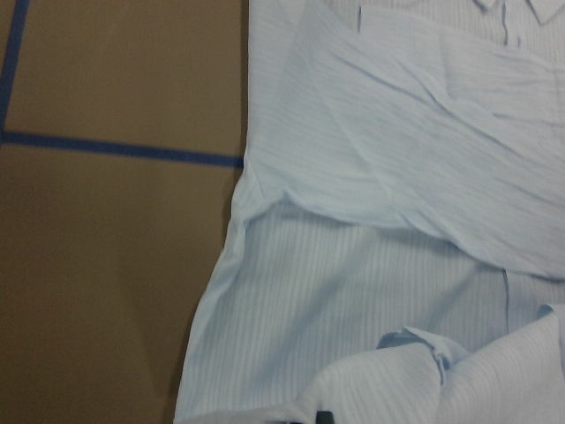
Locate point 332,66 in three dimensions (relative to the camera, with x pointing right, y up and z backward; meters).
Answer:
(0.044, 0.132, -0.367)

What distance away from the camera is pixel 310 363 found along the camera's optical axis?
314 mm

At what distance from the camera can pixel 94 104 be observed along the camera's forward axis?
324mm

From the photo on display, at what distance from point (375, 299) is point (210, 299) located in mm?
132

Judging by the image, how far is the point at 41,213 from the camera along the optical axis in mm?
303

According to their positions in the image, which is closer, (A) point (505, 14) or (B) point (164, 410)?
(B) point (164, 410)

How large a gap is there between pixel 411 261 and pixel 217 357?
0.17 m

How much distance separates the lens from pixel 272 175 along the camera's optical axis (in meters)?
0.33

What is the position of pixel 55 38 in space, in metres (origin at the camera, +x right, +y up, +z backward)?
(-0.183, 0.142, -0.329)

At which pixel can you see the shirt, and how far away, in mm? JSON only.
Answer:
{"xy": [397, 177], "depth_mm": 355}

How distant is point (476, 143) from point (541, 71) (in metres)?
0.12

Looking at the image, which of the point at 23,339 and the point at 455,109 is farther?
the point at 455,109

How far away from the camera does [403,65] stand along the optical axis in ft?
1.24

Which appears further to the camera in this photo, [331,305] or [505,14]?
[505,14]

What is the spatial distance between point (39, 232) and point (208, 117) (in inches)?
6.09

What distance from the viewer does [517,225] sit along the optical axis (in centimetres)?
36.6

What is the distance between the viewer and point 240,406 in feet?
0.98

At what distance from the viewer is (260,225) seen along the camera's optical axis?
0.33m
